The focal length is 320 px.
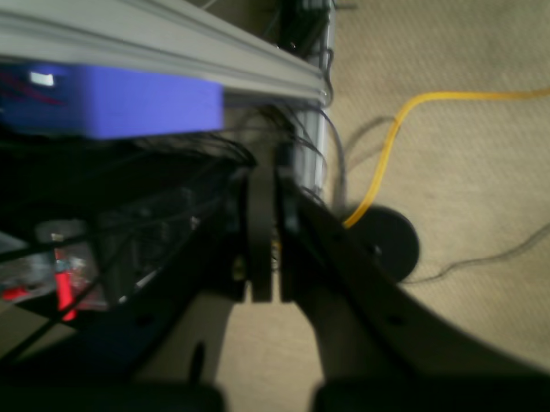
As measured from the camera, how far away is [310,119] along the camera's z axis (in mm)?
729

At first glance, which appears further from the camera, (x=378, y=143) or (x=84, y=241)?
(x=378, y=143)

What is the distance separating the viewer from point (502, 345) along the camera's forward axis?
747 mm

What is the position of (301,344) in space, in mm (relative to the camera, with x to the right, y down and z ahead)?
(77, 414, 943)

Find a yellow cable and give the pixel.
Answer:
[392,132]

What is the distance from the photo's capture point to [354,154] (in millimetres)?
737

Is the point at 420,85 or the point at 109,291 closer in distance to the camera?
the point at 109,291

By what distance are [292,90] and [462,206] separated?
46.7cm

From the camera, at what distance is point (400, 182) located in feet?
2.37

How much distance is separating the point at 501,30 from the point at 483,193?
0.31m

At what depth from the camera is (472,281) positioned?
729 mm

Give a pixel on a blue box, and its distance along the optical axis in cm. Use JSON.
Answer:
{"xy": [133, 104], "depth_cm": 19.3}

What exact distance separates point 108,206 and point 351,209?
531 millimetres

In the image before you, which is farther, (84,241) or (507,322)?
(507,322)

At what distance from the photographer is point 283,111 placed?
76.2 centimetres

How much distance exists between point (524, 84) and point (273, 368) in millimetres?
974

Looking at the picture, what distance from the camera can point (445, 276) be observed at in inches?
29.35

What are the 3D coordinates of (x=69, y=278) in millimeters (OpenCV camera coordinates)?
(-315, 111, 481)

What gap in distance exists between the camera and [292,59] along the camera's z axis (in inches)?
18.75
